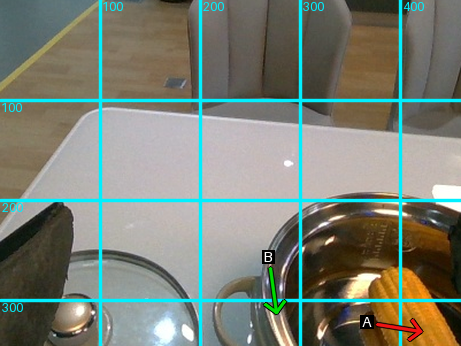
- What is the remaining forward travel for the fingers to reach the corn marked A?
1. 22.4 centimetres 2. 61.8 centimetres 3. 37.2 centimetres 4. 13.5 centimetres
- 4. 13.5 centimetres
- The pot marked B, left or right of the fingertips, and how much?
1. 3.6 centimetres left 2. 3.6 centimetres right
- 2. 3.6 centimetres right
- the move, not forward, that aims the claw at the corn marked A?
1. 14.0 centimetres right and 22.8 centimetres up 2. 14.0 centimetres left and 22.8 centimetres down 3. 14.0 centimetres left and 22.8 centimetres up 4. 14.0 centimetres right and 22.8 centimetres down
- 4. 14.0 centimetres right and 22.8 centimetres down
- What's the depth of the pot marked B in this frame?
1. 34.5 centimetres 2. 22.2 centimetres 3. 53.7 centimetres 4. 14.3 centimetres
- 1. 34.5 centimetres
